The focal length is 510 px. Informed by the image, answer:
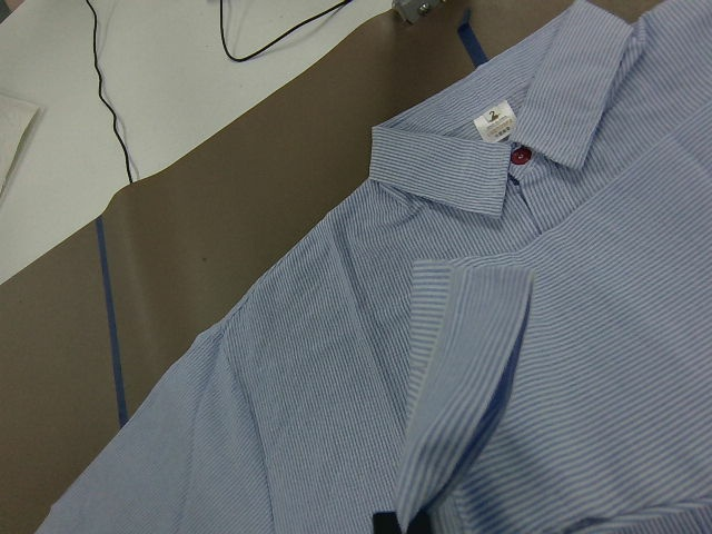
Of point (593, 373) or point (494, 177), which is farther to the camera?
point (494, 177)

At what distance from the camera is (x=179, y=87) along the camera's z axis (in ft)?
2.32

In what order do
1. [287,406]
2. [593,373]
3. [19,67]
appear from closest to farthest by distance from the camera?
[593,373] < [287,406] < [19,67]

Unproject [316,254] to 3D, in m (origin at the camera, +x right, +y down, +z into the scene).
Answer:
(-0.032, -0.009, 0.400)

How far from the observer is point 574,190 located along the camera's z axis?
1.052 feet

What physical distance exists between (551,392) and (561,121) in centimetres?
16.8

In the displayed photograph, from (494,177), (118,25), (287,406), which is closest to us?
(494,177)

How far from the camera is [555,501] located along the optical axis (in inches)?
10.82

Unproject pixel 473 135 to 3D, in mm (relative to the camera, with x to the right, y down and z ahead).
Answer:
(82, -92, 365)

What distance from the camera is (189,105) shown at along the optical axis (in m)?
0.69

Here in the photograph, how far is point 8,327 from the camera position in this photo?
0.57 meters

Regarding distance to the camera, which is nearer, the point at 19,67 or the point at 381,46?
the point at 381,46

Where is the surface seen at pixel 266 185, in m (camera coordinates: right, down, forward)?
(-0.078, -0.069, 0.443)

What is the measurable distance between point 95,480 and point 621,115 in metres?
0.50

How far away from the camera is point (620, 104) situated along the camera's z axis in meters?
0.32

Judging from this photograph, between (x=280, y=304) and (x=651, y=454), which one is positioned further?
(x=280, y=304)

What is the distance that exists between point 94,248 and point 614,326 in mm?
484

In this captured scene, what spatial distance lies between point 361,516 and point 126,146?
0.61 metres

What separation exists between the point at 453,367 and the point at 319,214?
259 mm

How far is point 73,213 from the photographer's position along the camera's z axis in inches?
29.28

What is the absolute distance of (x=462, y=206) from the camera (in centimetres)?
34.6

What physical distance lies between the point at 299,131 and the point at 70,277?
29.6 centimetres

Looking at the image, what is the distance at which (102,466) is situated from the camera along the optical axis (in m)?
0.45
